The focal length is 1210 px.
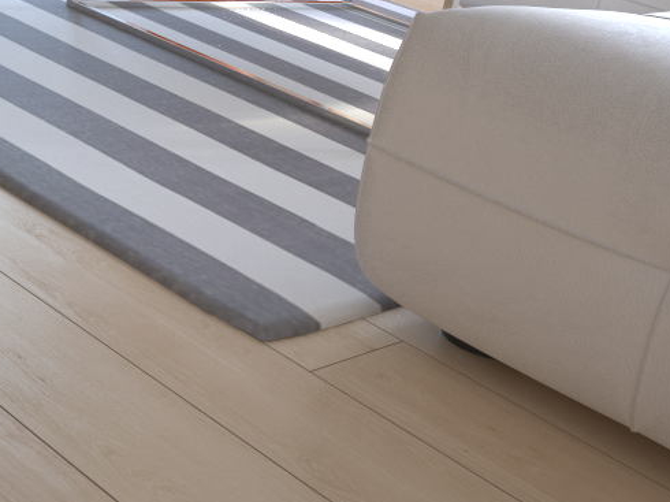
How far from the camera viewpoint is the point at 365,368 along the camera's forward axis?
1.45m

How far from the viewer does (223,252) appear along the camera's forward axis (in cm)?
165

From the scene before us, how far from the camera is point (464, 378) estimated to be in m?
1.49

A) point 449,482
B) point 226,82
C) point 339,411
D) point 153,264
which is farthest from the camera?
point 226,82

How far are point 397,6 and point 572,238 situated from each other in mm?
2748

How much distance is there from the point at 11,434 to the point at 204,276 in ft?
1.50

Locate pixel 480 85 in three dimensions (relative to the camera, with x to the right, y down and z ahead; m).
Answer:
(0.17, -0.19, 1.38)

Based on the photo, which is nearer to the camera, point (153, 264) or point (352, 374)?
point (352, 374)

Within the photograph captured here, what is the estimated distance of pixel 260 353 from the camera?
143 cm

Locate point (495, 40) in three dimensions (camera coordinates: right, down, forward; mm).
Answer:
(184, -241, 1388)

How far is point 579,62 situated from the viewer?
52.6 inches

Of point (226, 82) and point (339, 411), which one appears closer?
point (339, 411)

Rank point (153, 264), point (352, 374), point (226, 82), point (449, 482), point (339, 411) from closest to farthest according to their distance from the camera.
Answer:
point (449, 482)
point (339, 411)
point (352, 374)
point (153, 264)
point (226, 82)

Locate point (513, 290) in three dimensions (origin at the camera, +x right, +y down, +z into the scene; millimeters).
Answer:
(200, 44, 1389)

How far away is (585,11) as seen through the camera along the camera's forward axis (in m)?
1.54

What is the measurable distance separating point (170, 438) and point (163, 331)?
23 centimetres

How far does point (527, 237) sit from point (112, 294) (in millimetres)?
504

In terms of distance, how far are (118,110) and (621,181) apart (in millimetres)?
1137

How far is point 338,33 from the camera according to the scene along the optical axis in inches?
130

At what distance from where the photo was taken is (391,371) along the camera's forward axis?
146 centimetres

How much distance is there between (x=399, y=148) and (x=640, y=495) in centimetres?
47

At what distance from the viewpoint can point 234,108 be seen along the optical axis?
2352 mm
